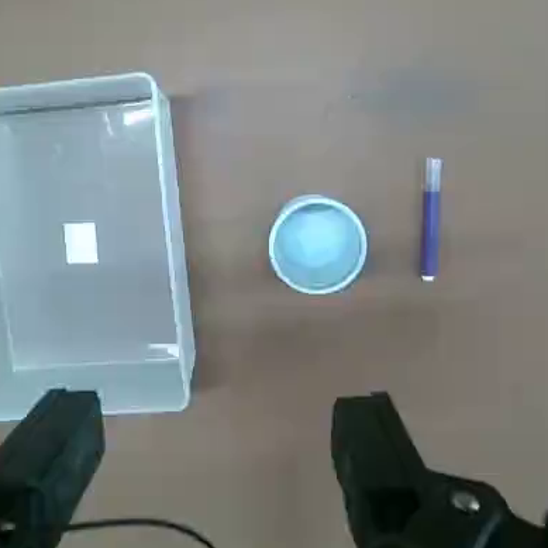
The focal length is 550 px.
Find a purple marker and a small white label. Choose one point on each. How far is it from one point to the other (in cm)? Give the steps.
Purple marker: at (431, 168), depth ≈ 58.2 cm
Small white label: at (81, 250), depth ≈ 61.1 cm
Gap across the image ≈ 39.4 cm
Depth gap = 61.1 - 58.2 = 2.9 cm
Total distance = sqrt(gap across the image^2 + depth gap^2) = sqrt(39.4^2 + 2.9^2) = 39.5 cm
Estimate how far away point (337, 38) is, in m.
0.570
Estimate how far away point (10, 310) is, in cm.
62.5
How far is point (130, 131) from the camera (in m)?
0.592
